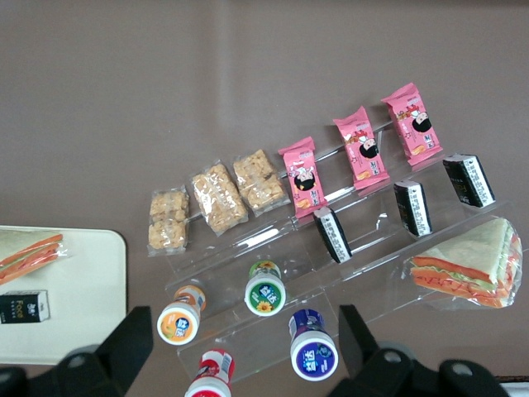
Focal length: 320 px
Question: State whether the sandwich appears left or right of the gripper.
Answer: Right.

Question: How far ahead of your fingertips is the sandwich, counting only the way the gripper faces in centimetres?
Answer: 20.7cm.

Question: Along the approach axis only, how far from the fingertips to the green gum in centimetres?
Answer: 27.0cm.

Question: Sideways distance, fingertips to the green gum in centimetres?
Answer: 0.5cm to the right.

